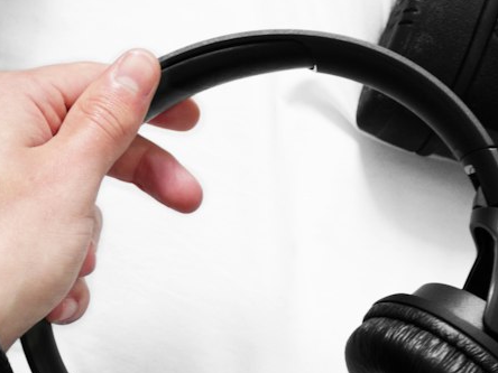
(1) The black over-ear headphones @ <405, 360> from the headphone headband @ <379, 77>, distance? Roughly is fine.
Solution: ~9 cm
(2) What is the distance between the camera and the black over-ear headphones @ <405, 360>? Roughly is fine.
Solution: Approximately 54 cm.
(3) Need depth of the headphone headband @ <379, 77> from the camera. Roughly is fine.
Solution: About 56 cm from the camera.
